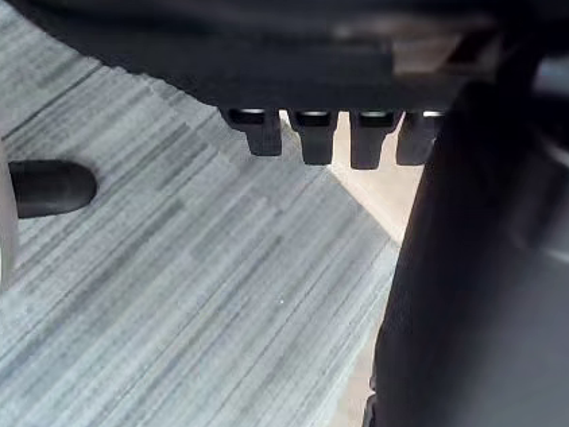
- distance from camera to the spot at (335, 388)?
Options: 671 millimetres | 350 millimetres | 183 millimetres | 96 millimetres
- 671 millimetres
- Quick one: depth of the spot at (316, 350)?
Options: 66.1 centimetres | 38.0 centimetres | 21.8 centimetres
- 66.1 centimetres
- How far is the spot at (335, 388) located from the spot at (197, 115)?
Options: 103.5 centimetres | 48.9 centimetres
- 48.9 centimetres
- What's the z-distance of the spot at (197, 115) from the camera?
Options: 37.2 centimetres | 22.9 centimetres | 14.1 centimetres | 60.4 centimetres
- 60.4 centimetres
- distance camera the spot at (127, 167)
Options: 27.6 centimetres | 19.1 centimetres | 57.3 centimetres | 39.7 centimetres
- 57.3 centimetres
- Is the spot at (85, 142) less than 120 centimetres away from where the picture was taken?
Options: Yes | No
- Yes
